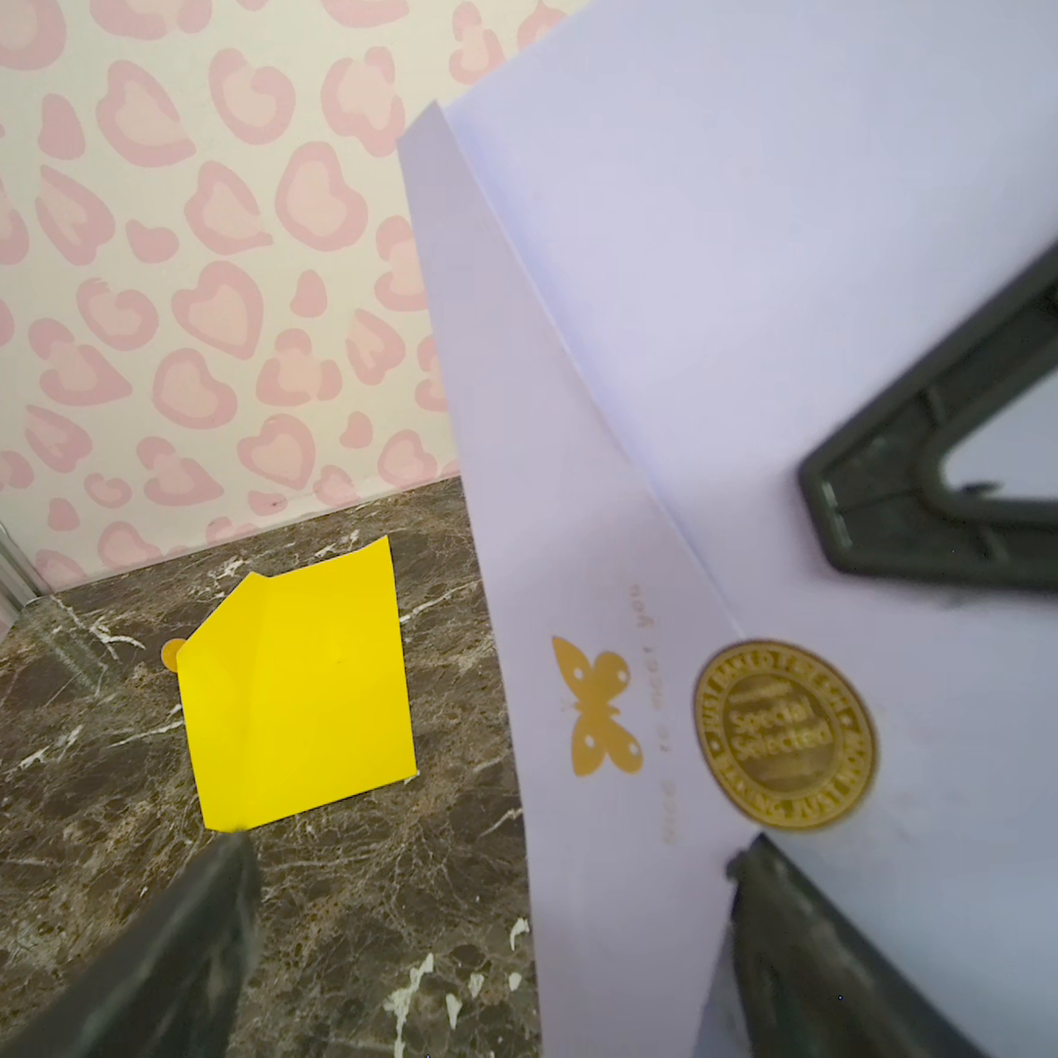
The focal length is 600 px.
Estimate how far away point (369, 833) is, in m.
0.335
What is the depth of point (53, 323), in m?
0.484
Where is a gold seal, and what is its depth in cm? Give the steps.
Location: (792, 792)
Opposite edges: (706, 759), (864, 706)
Apparent size = sqrt((864 - 706)^2 + (759 - 706)^2) = 167 px
Actual size ≈ 2.2 cm
Depth = focal length * actual size / apparent size = 600 * 2.2 / 167 = 7.9 cm
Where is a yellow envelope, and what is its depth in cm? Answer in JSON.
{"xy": [291, 675], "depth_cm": 42.8}
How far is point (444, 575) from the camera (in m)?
0.483
